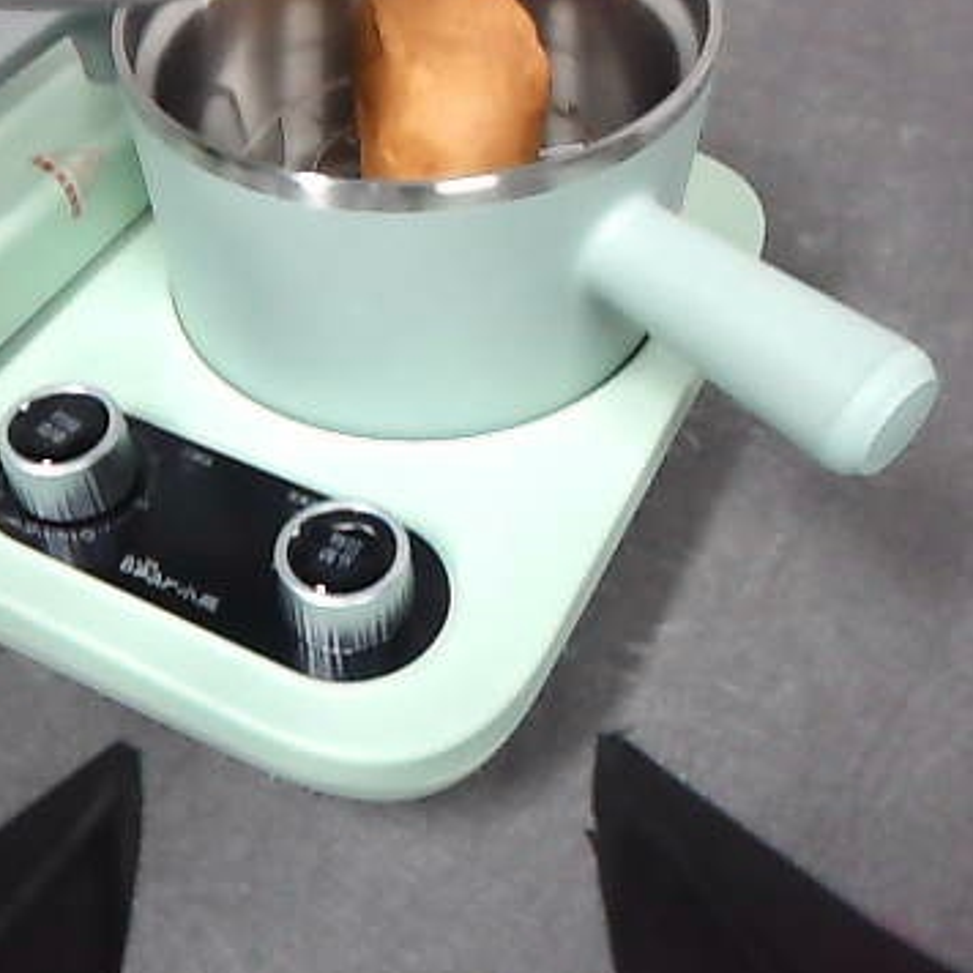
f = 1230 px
[INFO] forward distance from the fingertips along the tool axis to the orange-brown potato seen at (452, 66): 226 mm.
[INFO] L/R of the orange-brown potato seen at (452, 66) w.r.t. gripper: Right.
